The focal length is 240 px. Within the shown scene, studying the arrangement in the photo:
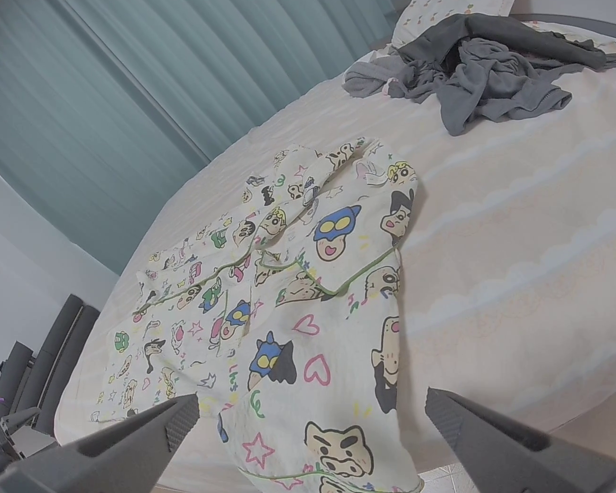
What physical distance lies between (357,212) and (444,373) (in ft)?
0.467

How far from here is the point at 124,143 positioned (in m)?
1.452

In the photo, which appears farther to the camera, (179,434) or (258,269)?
(258,269)

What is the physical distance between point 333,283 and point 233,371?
0.409 feet

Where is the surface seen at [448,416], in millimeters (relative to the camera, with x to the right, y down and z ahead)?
(51, 59, 67)

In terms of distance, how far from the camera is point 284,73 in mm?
1368

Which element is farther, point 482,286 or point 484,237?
point 484,237

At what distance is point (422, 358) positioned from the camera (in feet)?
0.436

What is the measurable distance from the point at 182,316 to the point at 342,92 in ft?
2.672

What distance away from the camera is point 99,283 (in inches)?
76.48

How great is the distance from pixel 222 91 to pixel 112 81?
77.2 centimetres

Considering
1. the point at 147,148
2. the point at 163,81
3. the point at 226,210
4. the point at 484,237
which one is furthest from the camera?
the point at 147,148

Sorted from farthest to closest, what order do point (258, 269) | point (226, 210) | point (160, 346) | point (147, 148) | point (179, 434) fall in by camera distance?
point (147, 148), point (226, 210), point (160, 346), point (258, 269), point (179, 434)

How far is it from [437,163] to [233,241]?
302 millimetres

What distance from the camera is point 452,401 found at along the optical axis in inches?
2.66

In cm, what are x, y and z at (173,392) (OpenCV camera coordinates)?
(-15.8, 16.6, 23.1)

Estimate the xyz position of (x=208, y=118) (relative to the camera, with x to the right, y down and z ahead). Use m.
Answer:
(-0.643, -0.852, 1.467)

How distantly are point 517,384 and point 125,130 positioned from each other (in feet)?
6.913

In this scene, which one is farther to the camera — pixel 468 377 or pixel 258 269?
pixel 258 269

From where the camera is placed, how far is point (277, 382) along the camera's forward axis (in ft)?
0.556

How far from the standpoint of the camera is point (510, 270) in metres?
0.135

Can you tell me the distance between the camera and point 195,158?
1.611 meters

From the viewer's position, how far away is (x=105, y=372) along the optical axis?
1.268 feet
